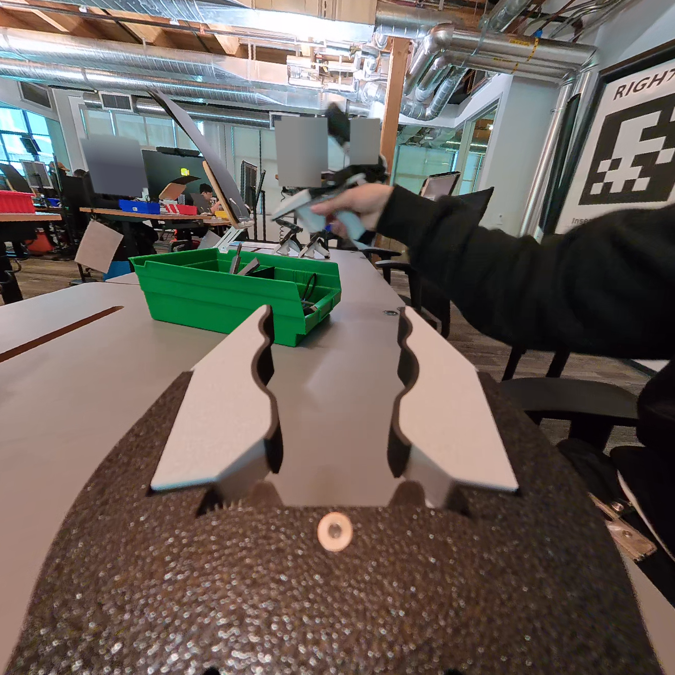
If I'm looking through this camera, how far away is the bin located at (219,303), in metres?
0.428m
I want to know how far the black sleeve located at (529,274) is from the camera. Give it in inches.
14.0in
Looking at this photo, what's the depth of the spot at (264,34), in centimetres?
345.1cm
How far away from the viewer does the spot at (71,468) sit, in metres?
0.211m
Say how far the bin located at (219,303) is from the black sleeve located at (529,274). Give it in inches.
16.8in
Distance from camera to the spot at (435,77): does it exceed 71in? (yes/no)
Yes
